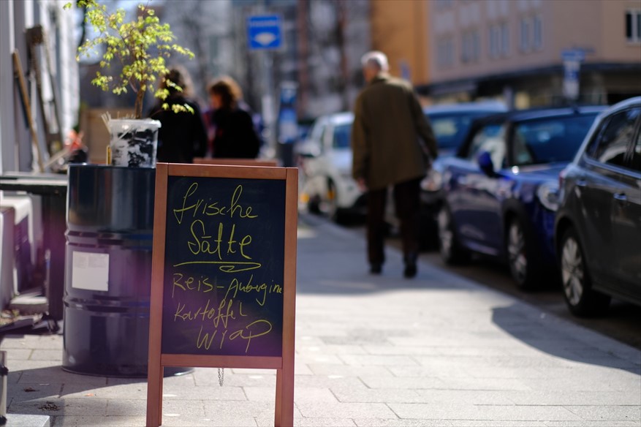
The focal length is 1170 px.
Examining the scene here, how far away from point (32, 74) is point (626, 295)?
6629 mm

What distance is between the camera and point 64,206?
25.0ft

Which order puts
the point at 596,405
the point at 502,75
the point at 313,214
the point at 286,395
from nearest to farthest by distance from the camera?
the point at 286,395, the point at 596,405, the point at 313,214, the point at 502,75

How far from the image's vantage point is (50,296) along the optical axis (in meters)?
7.67

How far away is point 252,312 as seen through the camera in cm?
509

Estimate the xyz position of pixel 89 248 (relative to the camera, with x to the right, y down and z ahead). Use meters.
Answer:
(-1.22, 0.18, 6.16)

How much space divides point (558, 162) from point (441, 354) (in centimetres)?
418

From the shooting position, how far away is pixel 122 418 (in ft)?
17.5

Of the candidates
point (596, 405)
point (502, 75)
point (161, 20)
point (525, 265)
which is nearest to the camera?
point (596, 405)

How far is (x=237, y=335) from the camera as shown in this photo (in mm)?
5070

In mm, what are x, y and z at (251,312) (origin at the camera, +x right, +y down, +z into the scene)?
(-303, 432, 5090)

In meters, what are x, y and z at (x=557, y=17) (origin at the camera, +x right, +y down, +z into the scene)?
(8.73, -7.21, 43.03)

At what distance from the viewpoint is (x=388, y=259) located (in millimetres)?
13711

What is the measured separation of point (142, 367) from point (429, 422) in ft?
5.36

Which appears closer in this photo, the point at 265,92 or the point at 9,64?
the point at 9,64

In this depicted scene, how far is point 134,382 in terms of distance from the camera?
243 inches

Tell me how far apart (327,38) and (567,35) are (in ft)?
99.4

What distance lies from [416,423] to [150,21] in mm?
2602

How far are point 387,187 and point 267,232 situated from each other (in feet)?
21.7

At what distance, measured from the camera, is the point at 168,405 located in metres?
5.70

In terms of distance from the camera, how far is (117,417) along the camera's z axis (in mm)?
5344

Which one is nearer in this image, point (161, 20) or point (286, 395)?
point (286, 395)

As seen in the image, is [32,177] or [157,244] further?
[32,177]
